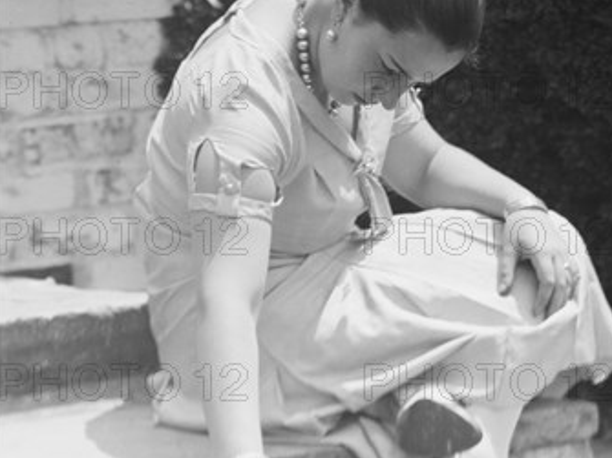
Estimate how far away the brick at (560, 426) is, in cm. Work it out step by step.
Opposite edges: (513, 435), (599, 420)
Physical span: about 22.0 cm
Span in the image = sqrt((599 - 513)^2 + (435 - 420)^2) = 87 px
Focal length: about 2110 px
Depth = focal length * physical span / span in the image = 2110 * 22.0 / 87 = 533.6 cm
